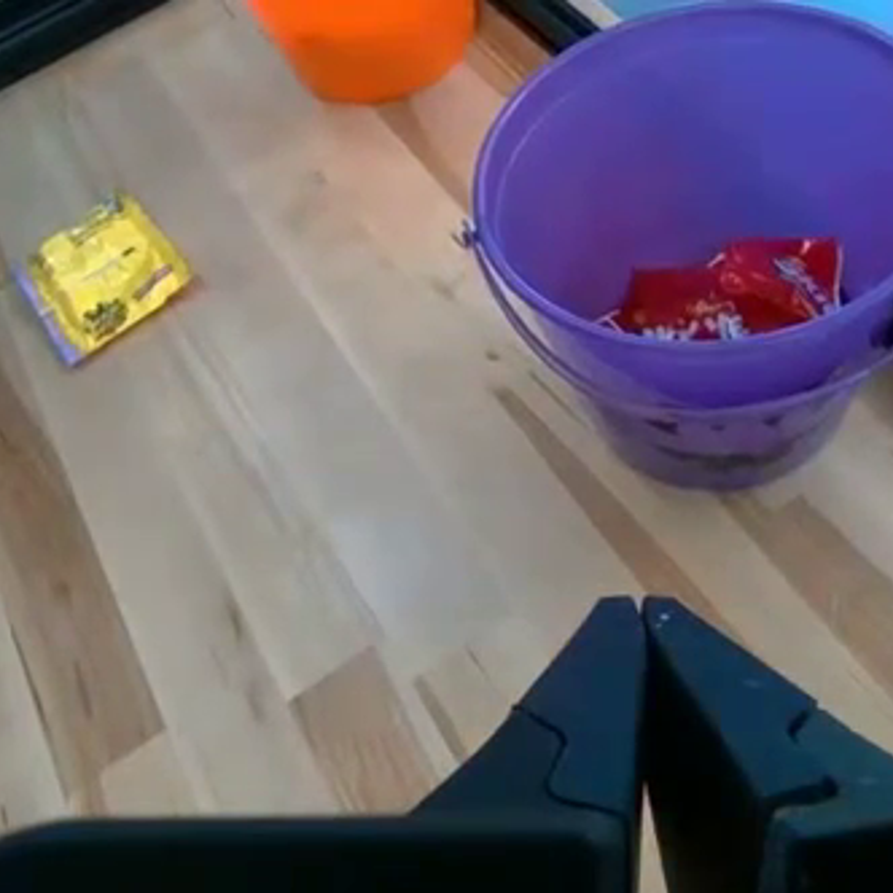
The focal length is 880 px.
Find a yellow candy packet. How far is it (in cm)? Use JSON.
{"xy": [103, 273], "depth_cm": 43.8}
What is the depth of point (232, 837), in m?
0.034
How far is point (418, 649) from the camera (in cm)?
32.9
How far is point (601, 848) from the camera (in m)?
0.035
